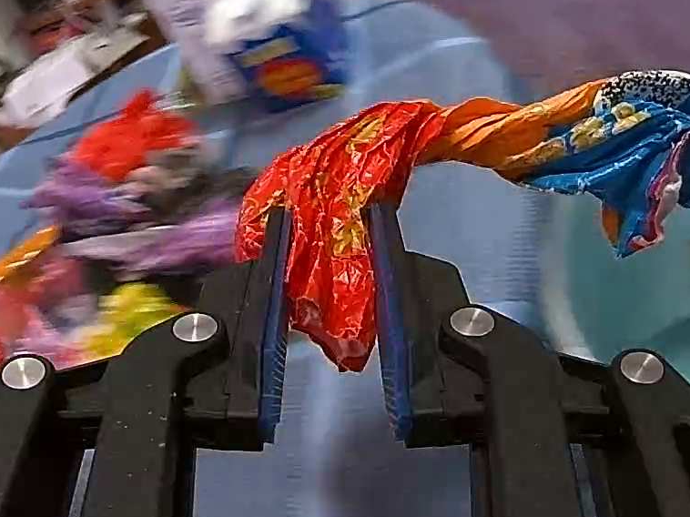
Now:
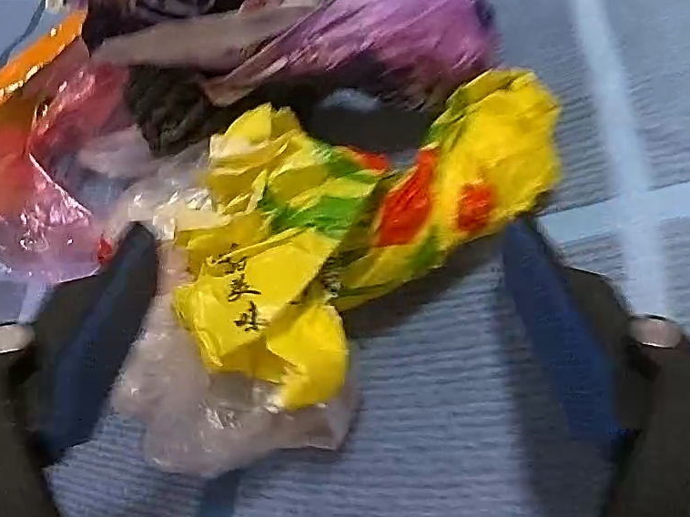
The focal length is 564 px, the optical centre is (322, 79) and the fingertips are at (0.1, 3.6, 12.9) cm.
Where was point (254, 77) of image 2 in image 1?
[136, 267]
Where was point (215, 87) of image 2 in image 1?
[118, 272]
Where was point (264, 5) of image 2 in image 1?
[147, 228]
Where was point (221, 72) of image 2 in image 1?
[125, 265]
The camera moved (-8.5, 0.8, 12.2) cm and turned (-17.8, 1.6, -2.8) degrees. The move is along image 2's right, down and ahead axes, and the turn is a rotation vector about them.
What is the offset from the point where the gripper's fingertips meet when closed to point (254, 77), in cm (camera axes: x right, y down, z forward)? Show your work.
Match in image 1: (136, 267)
Lens distortion: too large to triangulate
Estimated depth ≈ 16.0 cm
Right of the camera = (x - centre x) · depth / focal length = (254 - 322) · 16.0 / 564 = -1.9 cm
Down from the camera = (y - centre y) · depth / focal length = (77 - 79) · 16.0 / 564 = -0.1 cm
Offset = (right, down, depth) - fingertips = (-1.9, -0.1, 16.0) - (0.1, 3.6, 12.9) = (-2.0, -3.7, 3.1) cm
Between the fingers? no
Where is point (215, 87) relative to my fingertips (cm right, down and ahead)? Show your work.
Match in image 1: (118, 272)
Lens distortion: too large to triangulate
Estimated depth ≈ 16.6 cm
Right of the camera = (x - centre x) · depth / focal length = (215 - 322) · 16.6 / 564 = -3.1 cm
Down from the camera = (y - centre y) · depth / focal length = (87 - 79) · 16.6 / 564 = 0.2 cm
Offset = (right, down, depth) - fingertips = (-3.1, 0.2, 16.6) - (0.1, 3.6, 12.9) = (-3.2, -3.4, 3.7) cm
Between the fingers? no
